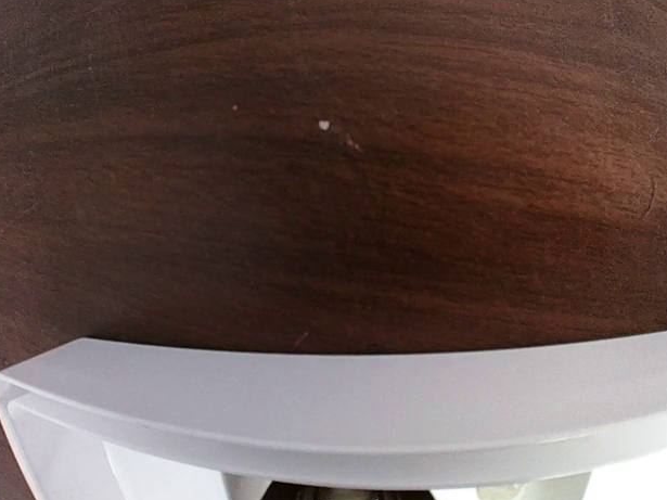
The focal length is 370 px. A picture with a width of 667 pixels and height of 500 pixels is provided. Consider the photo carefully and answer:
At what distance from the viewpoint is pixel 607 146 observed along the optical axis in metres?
0.08

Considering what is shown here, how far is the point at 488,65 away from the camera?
81 mm

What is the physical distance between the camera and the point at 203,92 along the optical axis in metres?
0.10

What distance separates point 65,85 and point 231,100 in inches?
3.10

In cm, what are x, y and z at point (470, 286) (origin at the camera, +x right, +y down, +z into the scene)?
(3.5, 0.9, 8.8)

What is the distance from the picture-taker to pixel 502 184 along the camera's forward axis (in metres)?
0.08

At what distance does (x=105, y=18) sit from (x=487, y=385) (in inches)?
6.64

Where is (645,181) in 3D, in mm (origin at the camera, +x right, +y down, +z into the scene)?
(88, -20, 76)

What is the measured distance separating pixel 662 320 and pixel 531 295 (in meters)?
0.05

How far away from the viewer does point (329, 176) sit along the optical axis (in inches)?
3.61

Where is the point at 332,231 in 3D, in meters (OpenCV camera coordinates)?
(0.000, -0.005, 0.093)

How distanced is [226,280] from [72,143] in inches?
3.19

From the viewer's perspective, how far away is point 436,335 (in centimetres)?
9.1

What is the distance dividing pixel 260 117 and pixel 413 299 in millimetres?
63

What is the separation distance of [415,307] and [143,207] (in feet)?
0.28

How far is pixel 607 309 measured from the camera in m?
0.08

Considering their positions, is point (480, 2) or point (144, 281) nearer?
point (480, 2)

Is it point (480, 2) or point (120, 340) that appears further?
point (120, 340)

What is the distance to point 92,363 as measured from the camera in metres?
0.09

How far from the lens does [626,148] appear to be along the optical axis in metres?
0.08

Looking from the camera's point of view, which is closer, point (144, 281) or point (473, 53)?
point (473, 53)
